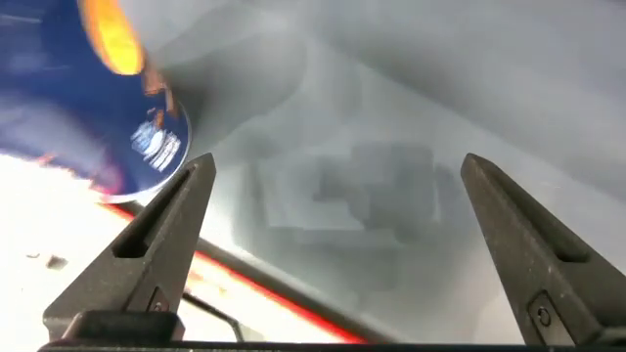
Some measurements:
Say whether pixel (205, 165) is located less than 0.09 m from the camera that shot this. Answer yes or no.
no
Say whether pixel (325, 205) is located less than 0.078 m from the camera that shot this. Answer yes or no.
no
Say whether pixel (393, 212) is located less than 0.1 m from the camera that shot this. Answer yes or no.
no
